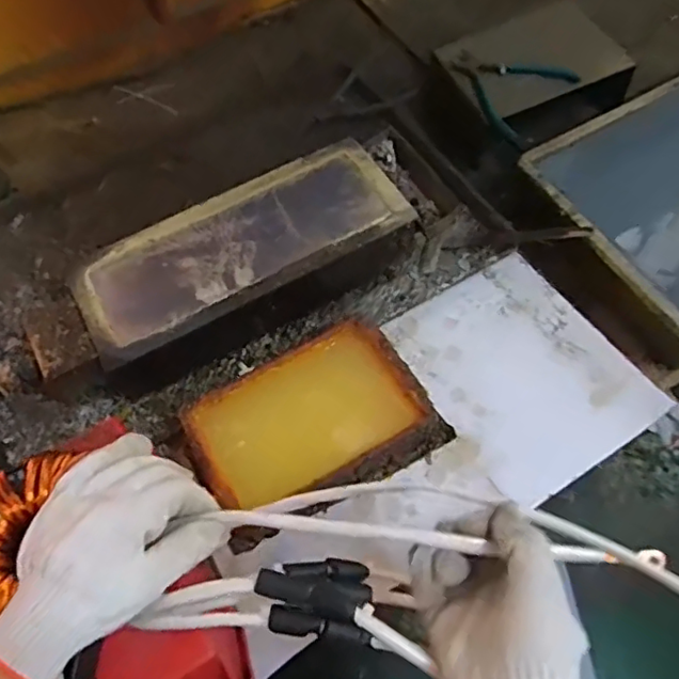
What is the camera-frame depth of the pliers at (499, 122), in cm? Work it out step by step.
Opposite edges: (451, 64), (580, 80)
Actual size across the line of sight ≈ 15.6 cm
Apparent size = sqrt((580 - 451)^2 + (80 - 64)^2) = 130 px
Focal length ≈ 620 px
Depth = focal length * actual size / apparent size = 620 * 15.6 / 130 = 74.4 cm
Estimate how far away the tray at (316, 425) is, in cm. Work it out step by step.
Opposite edges: (202, 483), (411, 370)
Actual size across the line of sight ≈ 22.2 cm
Apparent size = sqrt((411 - 202)^2 + (483 - 370)^2) = 238 px
Depth = focal length * actual size / apparent size = 620 * 22.2 / 238 = 57.8 cm
